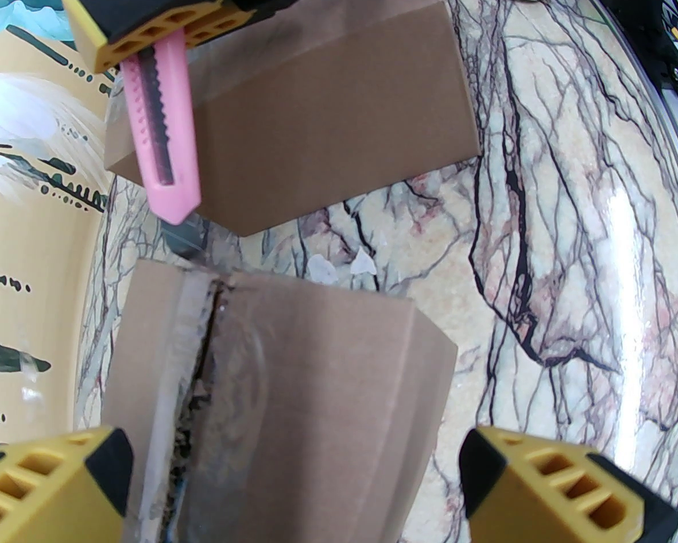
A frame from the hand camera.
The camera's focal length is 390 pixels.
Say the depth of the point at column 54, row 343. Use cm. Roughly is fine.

Roughly 42 cm from the viewpoint.

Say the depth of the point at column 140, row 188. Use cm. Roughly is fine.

Roughly 46 cm from the viewpoint.

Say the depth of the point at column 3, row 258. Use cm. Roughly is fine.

Roughly 36 cm from the viewpoint.

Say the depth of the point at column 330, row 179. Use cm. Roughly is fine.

Roughly 28 cm from the viewpoint.

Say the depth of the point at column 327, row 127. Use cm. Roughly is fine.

Roughly 22 cm from the viewpoint.

